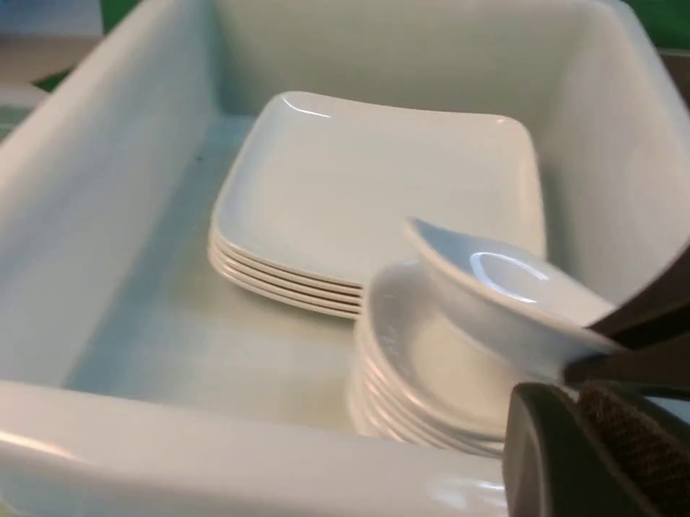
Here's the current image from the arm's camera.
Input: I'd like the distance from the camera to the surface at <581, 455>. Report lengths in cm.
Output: 9.5 cm.
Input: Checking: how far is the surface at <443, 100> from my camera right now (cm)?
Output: Maybe 64.7 cm.
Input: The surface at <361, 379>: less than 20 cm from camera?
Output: No
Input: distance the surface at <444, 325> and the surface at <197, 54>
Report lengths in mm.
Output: Just about 378 mm.
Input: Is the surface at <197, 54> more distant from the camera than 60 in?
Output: No
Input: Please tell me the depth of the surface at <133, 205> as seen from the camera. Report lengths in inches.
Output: 18.8 in.
